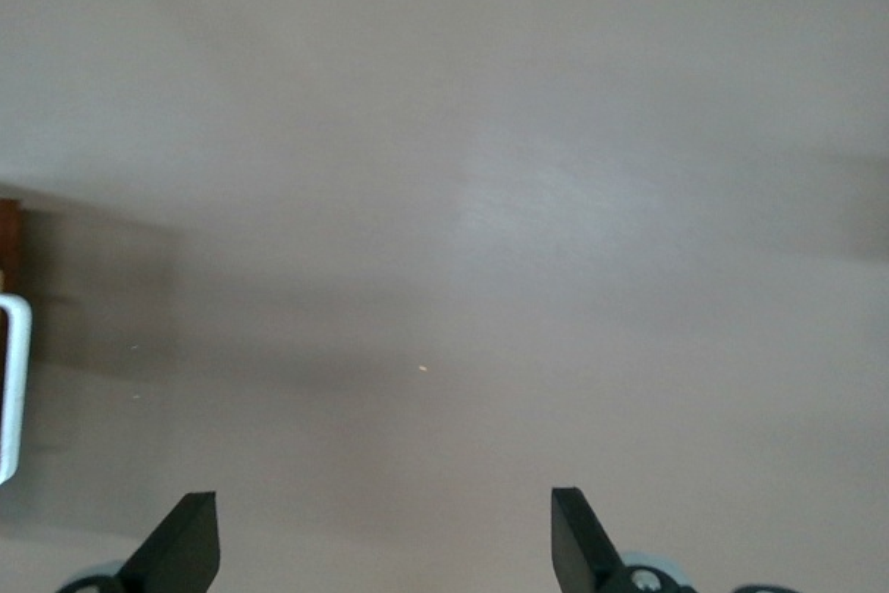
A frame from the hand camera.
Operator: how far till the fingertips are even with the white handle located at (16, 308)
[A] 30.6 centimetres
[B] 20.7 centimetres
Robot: [A] 30.6 centimetres
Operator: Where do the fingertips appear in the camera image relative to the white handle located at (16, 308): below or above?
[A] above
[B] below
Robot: [B] below
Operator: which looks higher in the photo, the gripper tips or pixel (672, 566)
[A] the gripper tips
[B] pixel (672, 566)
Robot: [A] the gripper tips
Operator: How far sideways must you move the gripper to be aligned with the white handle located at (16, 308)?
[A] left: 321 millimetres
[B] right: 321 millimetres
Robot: [A] left: 321 millimetres
